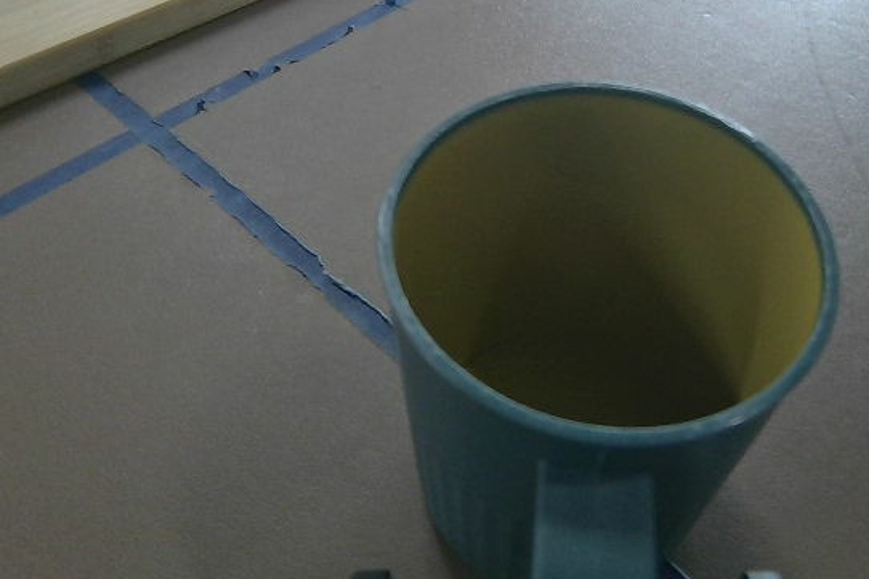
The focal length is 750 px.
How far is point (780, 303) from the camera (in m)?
0.151
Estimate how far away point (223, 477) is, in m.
0.197
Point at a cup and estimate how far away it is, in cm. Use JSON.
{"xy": [611, 267], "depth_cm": 19.2}
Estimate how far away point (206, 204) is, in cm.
26.2
